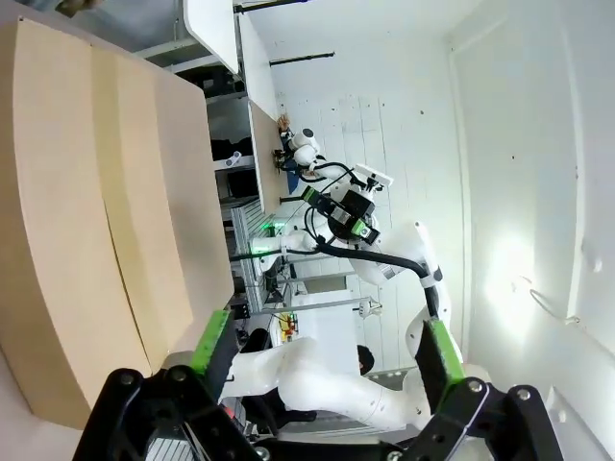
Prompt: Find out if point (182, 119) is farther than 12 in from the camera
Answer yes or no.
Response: Yes.

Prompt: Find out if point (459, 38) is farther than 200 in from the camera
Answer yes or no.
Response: No.

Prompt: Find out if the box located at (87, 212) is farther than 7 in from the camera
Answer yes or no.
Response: Yes.

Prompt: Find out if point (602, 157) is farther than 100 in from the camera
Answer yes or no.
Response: No.

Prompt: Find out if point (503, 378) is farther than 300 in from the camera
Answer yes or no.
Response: No.

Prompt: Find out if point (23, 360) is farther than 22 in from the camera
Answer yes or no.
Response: No.

